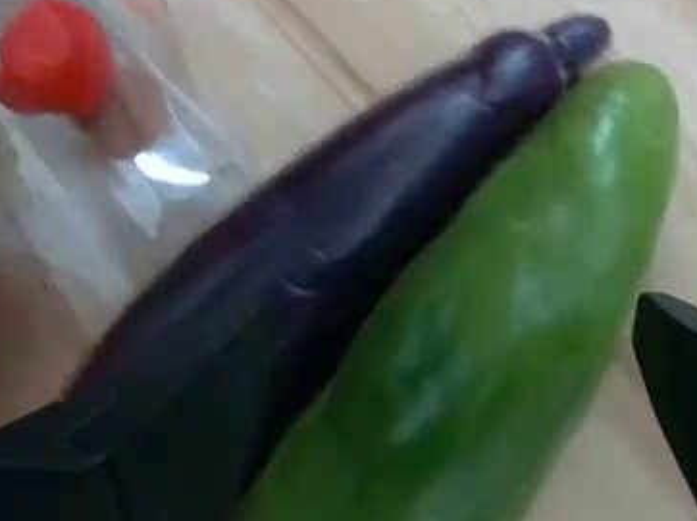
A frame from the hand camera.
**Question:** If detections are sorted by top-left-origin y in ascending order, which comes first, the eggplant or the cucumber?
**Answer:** the eggplant

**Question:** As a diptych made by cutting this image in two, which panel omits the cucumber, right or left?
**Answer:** left

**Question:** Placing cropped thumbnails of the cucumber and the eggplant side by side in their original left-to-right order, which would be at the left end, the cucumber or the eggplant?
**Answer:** the eggplant

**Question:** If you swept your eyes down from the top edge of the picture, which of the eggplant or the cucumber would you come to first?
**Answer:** the eggplant

